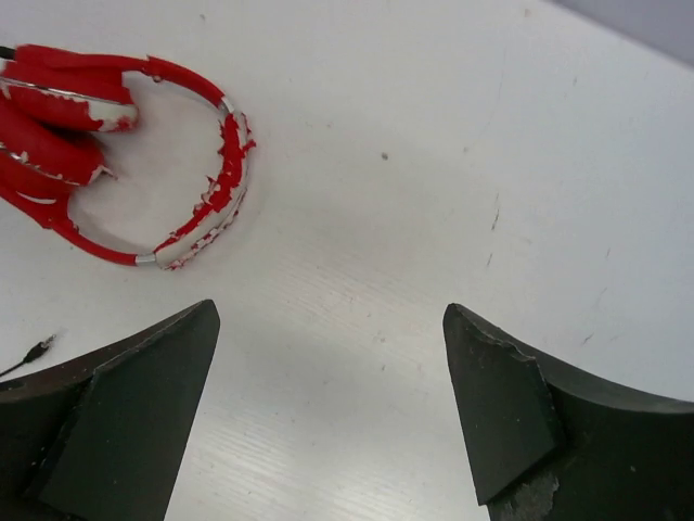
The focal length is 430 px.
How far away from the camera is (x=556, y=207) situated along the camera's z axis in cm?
37.8

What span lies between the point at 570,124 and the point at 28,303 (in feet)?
1.614

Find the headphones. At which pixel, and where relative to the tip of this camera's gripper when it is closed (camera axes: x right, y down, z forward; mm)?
(65,119), offset (-192, -120, 146)

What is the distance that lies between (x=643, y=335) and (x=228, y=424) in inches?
14.07

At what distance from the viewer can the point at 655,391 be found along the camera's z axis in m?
0.357

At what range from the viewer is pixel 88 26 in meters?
0.374

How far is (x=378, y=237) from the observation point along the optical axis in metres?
0.362

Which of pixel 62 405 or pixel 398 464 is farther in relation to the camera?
pixel 398 464

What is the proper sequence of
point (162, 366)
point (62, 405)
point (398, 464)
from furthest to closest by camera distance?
point (398, 464), point (162, 366), point (62, 405)

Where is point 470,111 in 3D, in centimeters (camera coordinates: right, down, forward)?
(11.2, -14.2, 38.7)

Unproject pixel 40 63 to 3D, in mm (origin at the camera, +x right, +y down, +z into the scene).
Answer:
(-213, -141, 292)

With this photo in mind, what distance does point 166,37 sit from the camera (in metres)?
0.377

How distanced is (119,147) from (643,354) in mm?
483

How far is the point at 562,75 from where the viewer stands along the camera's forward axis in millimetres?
399

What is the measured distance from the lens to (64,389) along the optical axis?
0.073 metres

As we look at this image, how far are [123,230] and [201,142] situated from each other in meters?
0.098

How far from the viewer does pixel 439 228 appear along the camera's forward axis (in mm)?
367

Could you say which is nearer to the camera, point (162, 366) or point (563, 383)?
point (563, 383)

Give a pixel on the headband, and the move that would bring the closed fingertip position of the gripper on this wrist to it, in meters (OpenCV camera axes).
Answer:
[211, 201], offset (-0.098, -0.067, 0.179)
